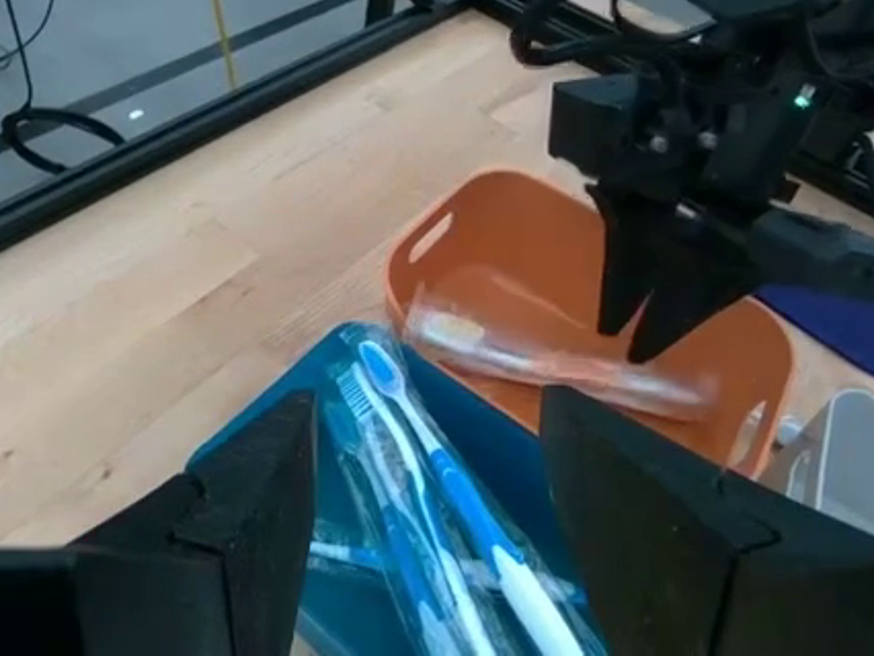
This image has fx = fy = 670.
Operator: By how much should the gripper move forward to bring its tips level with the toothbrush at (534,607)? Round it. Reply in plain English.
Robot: 9 cm from the fingertips.
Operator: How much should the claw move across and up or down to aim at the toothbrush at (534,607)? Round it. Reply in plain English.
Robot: Move 5 cm right and 14 cm down.
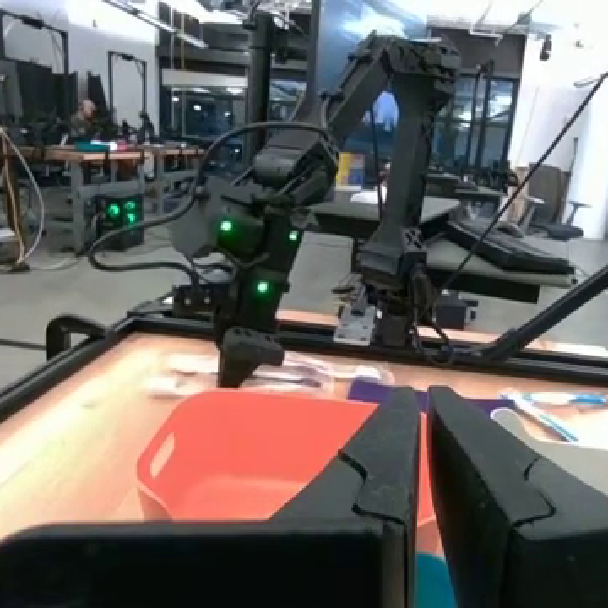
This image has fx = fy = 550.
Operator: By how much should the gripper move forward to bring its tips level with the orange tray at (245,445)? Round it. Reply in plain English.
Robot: 28 cm from the fingertips.
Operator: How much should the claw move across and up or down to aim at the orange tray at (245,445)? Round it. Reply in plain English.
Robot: Move 11 cm left and 20 cm down.
